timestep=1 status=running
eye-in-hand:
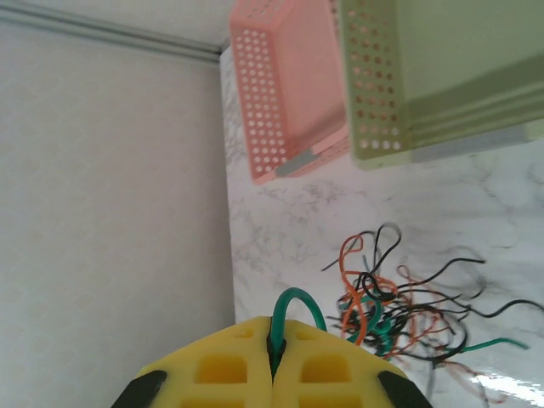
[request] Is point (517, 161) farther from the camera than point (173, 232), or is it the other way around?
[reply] Point (173, 232)
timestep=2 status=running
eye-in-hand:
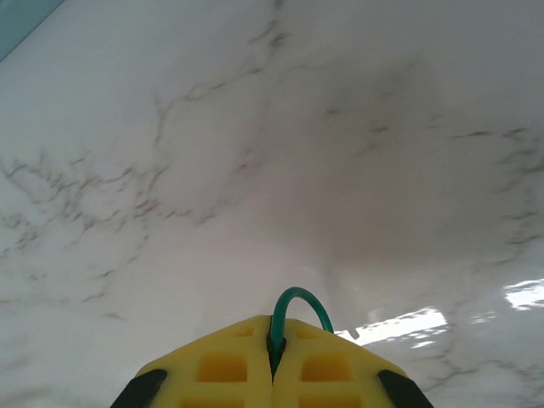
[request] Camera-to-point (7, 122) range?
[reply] 5.8 in
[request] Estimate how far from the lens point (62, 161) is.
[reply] 5.6 in
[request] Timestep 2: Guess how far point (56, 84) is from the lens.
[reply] 5.2 in
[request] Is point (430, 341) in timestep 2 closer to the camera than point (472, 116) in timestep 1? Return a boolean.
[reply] True
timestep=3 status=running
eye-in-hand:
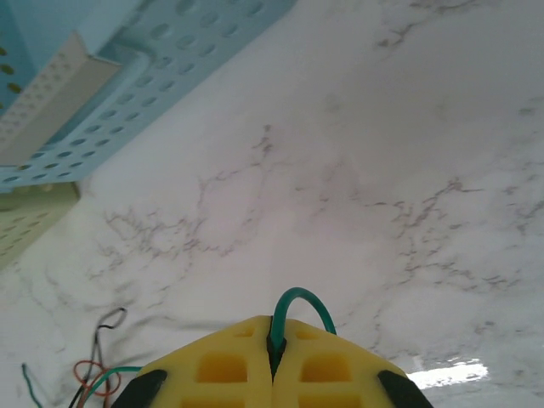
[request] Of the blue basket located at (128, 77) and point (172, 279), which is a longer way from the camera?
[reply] Point (172, 279)
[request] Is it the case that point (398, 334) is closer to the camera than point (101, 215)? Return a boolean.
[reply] True
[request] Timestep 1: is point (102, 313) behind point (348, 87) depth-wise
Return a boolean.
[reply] True
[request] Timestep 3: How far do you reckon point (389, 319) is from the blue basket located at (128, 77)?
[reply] 6.4 in
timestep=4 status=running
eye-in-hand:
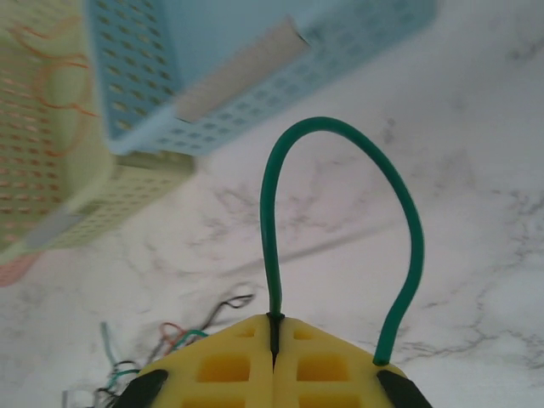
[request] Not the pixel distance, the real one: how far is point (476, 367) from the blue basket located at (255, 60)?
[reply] 7.6 in
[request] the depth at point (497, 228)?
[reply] 6.8 in
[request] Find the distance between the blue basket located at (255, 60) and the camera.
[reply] 6.3 in
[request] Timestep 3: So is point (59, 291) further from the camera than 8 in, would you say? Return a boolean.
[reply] True
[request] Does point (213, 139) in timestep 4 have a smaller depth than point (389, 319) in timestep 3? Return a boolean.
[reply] False
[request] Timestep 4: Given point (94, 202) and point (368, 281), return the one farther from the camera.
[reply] Point (94, 202)
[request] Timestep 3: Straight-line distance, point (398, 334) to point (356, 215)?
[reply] 2.4 in
